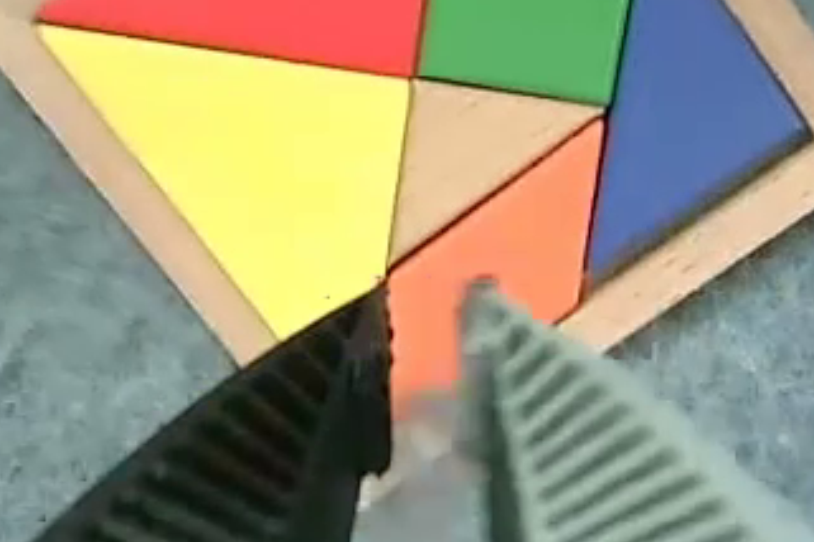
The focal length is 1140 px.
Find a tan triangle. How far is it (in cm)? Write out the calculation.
Location: (470, 138)
Edges: (420, 81), (495, 186)
Size in pixels = sqrt((495 - 420)^2 + (186 - 81)^2) = 129 px
True size ≈ 2.3 cm
Distance from the camera = focal length * true size / size in pixels = 1140 * 2.3 / 129 = 20.3 cm
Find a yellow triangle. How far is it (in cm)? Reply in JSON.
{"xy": [275, 155], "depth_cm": 20.8}
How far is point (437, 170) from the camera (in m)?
0.21
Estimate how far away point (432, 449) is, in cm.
21.8
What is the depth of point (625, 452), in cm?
9.9
